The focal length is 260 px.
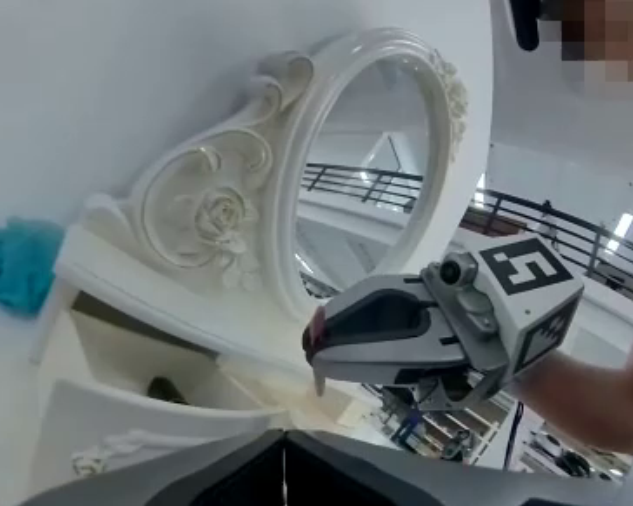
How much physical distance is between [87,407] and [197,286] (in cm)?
25.5

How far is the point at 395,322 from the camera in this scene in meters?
0.206

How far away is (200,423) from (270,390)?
38.2 centimetres

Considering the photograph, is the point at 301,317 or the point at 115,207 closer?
the point at 115,207

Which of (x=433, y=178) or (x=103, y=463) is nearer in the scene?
(x=103, y=463)

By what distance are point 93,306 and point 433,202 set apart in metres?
0.775

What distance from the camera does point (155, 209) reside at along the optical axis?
0.807 feet

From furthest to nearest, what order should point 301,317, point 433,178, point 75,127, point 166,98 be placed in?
point 433,178 > point 301,317 > point 166,98 > point 75,127

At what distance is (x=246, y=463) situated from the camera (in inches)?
2.48

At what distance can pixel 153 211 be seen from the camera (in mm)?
244

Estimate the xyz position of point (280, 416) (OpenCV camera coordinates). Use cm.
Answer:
(-2.5, 12.3, 17.2)

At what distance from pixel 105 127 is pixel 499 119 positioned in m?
5.118

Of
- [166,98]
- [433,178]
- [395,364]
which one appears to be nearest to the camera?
[395,364]

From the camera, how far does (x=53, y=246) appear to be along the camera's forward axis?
16.8 centimetres

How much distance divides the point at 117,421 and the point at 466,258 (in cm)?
23.3

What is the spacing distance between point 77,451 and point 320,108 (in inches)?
15.98

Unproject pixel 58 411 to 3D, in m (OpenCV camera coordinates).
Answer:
(-0.092, 0.053, 0.056)

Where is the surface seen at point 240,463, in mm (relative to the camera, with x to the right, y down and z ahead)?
(-22, 64, 62)

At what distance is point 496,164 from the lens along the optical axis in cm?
386.8

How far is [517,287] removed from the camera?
0.506 ft

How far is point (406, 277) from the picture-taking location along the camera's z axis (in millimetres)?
221

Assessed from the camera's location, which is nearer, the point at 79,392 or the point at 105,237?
the point at 79,392

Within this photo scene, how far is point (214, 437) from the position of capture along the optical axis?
109 millimetres
